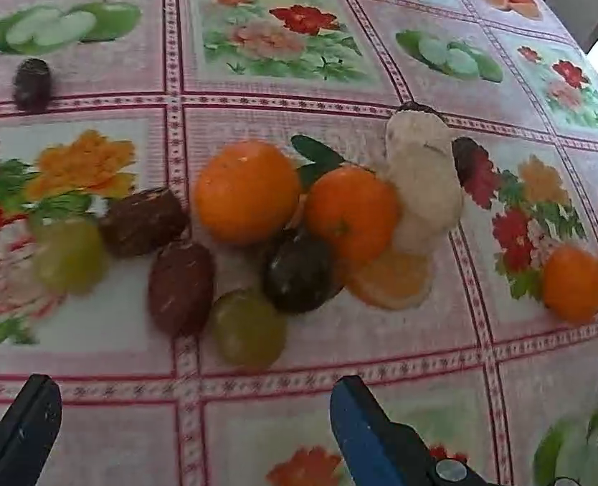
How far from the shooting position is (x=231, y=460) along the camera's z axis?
0.124 metres

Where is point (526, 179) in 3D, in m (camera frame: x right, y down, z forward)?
(0.132, -0.036, 0.228)

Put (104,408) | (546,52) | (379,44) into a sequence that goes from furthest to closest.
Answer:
1. (546,52)
2. (379,44)
3. (104,408)

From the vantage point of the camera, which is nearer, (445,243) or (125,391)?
(125,391)

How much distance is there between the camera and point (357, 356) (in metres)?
0.153

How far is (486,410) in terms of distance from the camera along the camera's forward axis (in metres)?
0.158

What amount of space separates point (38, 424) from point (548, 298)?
203mm

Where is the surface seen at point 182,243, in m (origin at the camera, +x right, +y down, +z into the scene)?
(-0.037, 0.000, 0.136)

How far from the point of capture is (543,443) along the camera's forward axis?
0.159 m

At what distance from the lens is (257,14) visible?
0.230 meters

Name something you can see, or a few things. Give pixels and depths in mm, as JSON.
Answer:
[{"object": "dark round fruit", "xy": [298, 268], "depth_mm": 137}]

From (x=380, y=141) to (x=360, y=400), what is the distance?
0.442 ft

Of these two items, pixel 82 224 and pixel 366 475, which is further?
pixel 82 224

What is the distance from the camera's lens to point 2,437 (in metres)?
0.069

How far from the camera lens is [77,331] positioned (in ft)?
0.419

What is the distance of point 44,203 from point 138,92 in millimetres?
68

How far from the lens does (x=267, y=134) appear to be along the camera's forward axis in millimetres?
187
